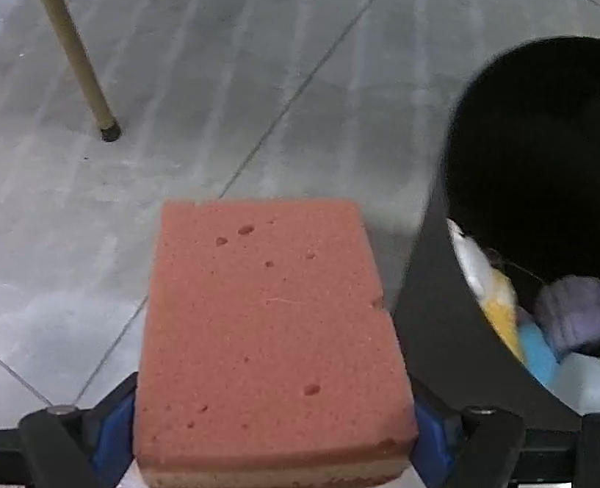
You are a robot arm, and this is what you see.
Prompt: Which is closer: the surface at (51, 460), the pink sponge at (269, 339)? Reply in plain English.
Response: Looking at the surface at (51, 460) and the pink sponge at (269, 339), the camera sits closer to the surface at (51, 460).

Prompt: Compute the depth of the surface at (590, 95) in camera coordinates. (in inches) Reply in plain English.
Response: The surface at (590, 95) lies at roughly 12 in from the camera.

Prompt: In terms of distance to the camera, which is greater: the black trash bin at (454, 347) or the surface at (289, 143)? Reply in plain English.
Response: Of the black trash bin at (454, 347) and the surface at (289, 143), the more remote from the camera is the surface at (289, 143).

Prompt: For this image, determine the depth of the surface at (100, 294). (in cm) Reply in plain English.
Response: The z-distance from the camera to the surface at (100, 294) is 50 cm.

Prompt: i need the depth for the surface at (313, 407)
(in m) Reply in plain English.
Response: Seen from the camera, the surface at (313, 407) lies at a depth of 0.12 m.

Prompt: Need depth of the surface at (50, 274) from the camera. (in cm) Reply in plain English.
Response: The z-distance from the camera to the surface at (50, 274) is 51 cm.

